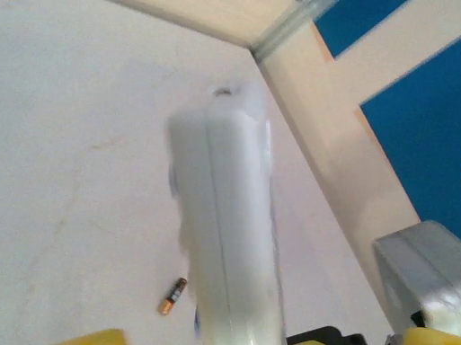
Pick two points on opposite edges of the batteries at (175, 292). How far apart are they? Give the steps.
Physical size ≈ 4.4 cm
Endpoints: (160, 314), (185, 279)
Apparent size = √((185 - 160)² + (314 - 279)²) = 43 px
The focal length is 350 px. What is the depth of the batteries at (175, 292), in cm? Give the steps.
Depth = focal length × physical size / apparent size = 350 × 4.4 / 43 = 35.8 cm
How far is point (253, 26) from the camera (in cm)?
73.6
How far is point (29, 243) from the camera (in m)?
0.282
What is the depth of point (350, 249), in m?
0.701
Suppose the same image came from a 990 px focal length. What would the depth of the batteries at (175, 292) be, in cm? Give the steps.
Depth = focal length × physical size / apparent size = 990 × 4.4 / 43 = 101.3 cm
